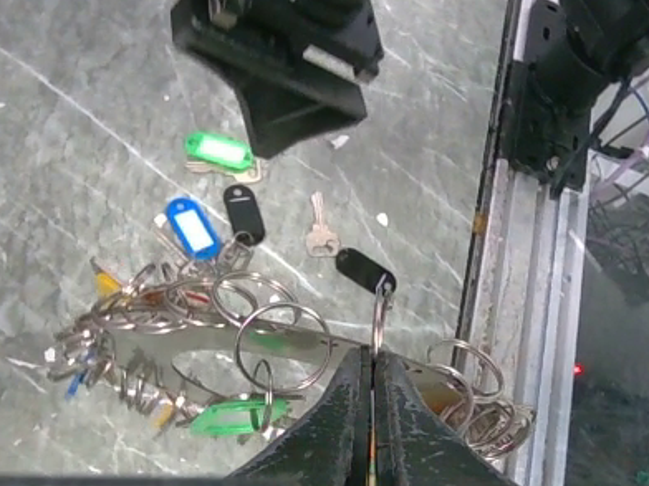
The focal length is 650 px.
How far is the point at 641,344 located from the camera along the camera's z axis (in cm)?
51.9

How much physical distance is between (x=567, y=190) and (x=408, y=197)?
5.83 inches

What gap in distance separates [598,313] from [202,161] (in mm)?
336

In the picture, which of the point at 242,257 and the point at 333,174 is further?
the point at 333,174

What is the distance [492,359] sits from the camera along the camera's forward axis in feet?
1.528

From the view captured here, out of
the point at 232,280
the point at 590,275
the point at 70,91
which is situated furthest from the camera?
the point at 590,275

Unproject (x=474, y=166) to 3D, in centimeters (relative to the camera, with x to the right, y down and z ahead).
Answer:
(12.4, -6.4, 53.4)

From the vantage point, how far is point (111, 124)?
0.472m

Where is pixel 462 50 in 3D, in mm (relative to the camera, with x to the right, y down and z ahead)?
(124, -172, 582)

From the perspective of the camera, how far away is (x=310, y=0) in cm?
28.2

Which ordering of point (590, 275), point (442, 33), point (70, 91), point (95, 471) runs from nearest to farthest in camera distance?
point (95, 471) → point (70, 91) → point (590, 275) → point (442, 33)

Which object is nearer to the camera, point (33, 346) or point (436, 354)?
point (33, 346)

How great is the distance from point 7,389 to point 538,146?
17.03 inches

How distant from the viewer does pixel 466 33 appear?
1.939 feet

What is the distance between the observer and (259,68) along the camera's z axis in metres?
0.297

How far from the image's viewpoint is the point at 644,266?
55.3 centimetres

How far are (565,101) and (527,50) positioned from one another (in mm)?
68

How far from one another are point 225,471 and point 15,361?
0.141 meters

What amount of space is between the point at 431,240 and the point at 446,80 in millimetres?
157

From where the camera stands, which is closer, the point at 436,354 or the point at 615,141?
the point at 436,354

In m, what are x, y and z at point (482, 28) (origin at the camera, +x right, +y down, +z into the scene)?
(0.146, -0.198, 0.599)

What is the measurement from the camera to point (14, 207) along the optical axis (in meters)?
0.432

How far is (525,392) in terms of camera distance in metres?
0.460
